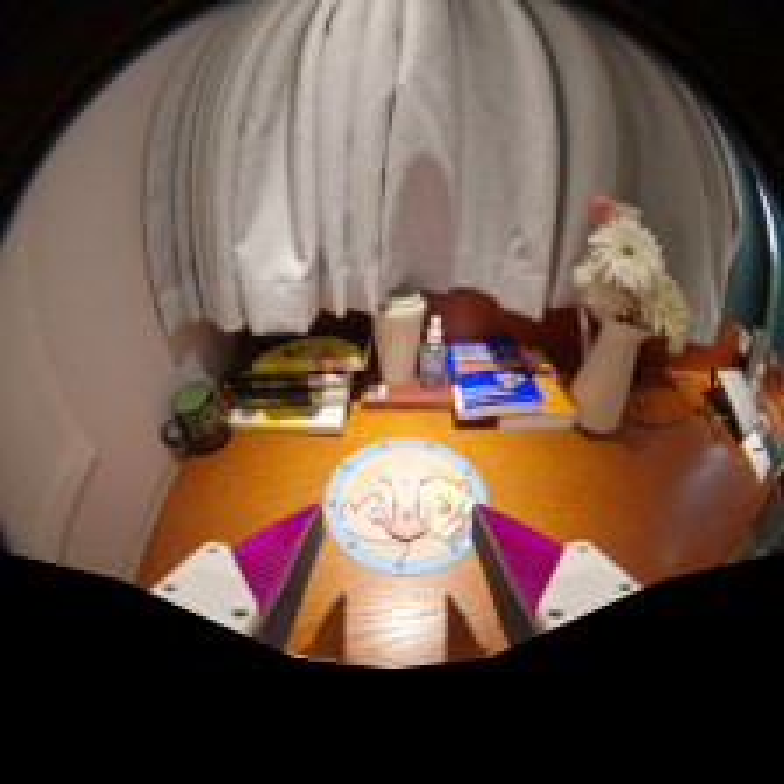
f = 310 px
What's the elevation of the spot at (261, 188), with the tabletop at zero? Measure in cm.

Approximately 38.2 cm.

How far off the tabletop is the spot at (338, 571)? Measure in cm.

Approximately 0.0 cm.

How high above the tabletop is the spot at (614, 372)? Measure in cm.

Approximately 12.2 cm.

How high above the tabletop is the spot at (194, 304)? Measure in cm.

Approximately 22.1 cm.

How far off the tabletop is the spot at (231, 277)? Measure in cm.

Approximately 27.3 cm.

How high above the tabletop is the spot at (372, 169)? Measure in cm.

Approximately 38.5 cm.

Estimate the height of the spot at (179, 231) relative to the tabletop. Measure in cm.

Approximately 35.6 cm.

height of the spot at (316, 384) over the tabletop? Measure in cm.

Approximately 6.4 cm.

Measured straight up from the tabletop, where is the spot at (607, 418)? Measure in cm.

Approximately 3.9 cm.

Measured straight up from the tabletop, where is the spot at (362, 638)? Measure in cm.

Approximately 0.0 cm.

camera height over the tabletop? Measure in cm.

Approximately 36.6 cm.

